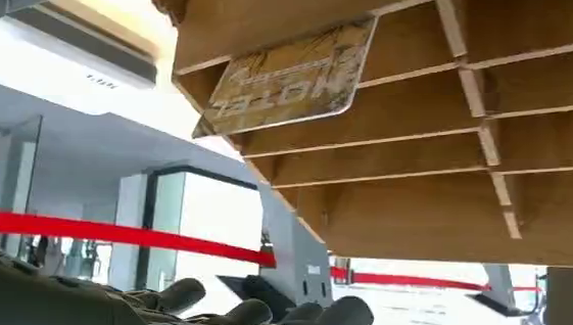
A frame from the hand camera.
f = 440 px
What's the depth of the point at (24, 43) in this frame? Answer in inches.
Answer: It's about 10.2 in away.
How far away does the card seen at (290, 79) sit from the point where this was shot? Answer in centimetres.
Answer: It's roughly 13.1 cm from the lens.
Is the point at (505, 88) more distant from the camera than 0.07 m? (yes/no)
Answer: Yes
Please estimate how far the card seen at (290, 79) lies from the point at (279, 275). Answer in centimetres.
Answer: Approximately 141.4 cm.
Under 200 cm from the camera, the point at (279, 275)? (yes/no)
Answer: Yes
